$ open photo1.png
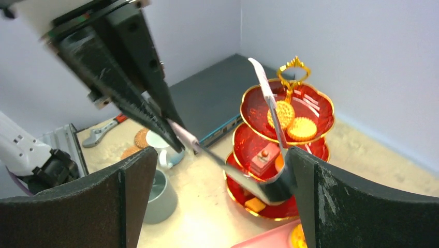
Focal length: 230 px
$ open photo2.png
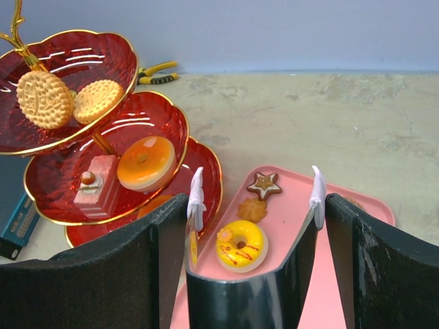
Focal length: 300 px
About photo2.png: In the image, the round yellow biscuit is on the left.
